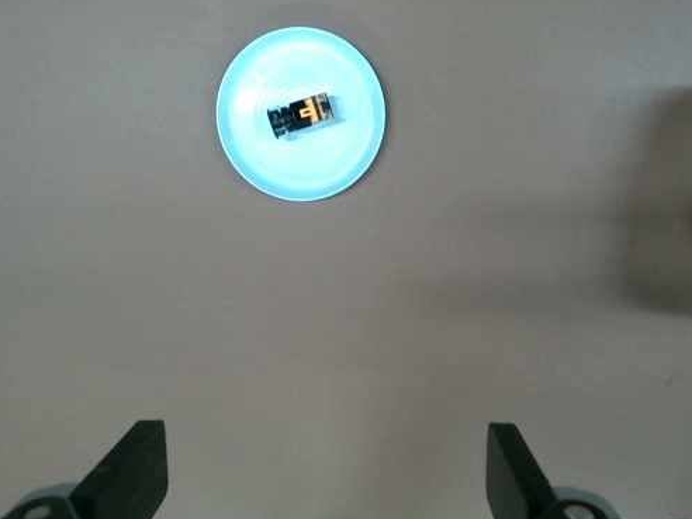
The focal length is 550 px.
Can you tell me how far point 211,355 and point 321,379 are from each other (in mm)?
139

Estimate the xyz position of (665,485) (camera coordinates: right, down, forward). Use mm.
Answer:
(407, 288, 683)

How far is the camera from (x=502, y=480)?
0.444 ft

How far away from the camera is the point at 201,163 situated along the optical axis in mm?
630

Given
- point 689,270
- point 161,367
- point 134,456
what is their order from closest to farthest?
1. point 134,456
2. point 689,270
3. point 161,367

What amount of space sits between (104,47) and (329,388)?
47.6 cm

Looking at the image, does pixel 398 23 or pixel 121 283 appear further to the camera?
pixel 121 283

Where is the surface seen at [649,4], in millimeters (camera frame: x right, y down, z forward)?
(322, -271, 559)

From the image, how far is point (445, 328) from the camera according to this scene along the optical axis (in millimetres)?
656

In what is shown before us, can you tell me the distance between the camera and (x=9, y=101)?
2.063 ft

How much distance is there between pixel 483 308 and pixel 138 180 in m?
0.43

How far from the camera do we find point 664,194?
0.60m

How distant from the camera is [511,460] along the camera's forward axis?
0.13 meters

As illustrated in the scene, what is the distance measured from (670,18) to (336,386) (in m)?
0.56

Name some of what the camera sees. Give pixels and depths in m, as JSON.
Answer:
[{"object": "switch", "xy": [303, 117], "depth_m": 0.583}]

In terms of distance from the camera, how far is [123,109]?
24.48 inches

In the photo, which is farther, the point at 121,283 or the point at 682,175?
the point at 121,283

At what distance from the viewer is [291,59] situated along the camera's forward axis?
1.934 ft
